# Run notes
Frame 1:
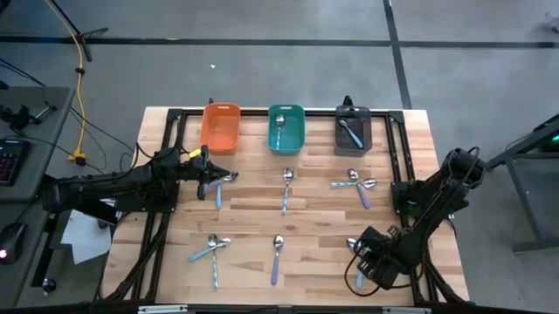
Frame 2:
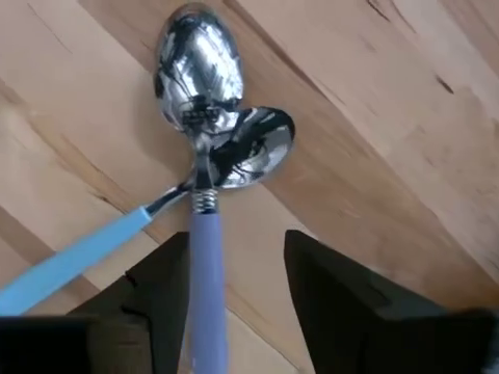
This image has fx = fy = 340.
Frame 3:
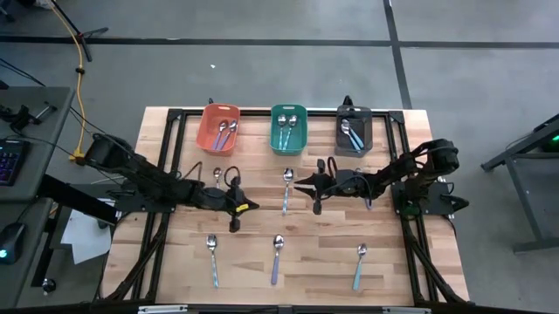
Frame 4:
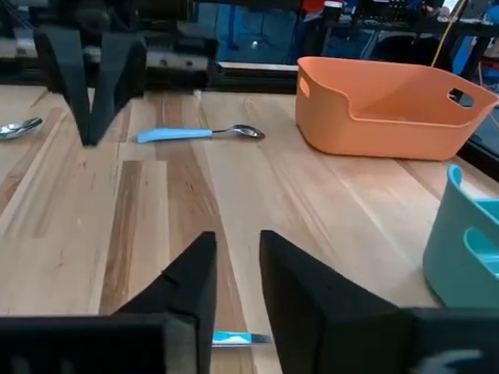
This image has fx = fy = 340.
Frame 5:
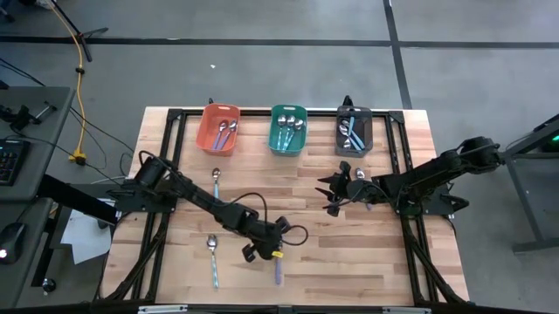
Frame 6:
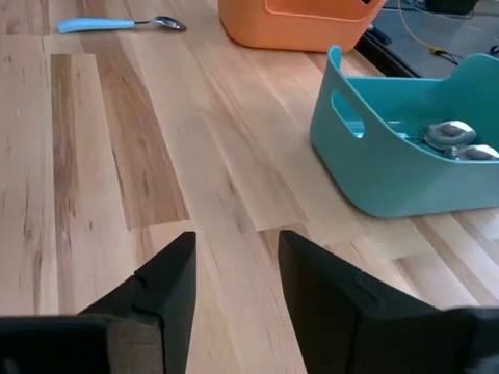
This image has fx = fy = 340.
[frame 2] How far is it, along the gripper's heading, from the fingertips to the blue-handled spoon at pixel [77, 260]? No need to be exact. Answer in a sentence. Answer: The approach-axis offset between the TCP and the blue-handled spoon at pixel [77, 260] is 36 millimetres.
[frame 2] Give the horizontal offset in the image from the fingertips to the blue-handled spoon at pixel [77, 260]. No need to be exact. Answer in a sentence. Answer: The side offset from the fingertips to the blue-handled spoon at pixel [77, 260] works out to 70 millimetres left.
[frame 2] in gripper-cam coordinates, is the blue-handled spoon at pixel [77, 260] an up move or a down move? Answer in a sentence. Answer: In the wrist camera image, pointing straight at the blue-handled spoon at pixel [77, 260] requires the gripper to move down.
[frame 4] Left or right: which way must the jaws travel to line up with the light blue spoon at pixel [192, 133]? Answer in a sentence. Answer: Relative to the end effector, the light blue spoon at pixel [192, 133] falls on the left.
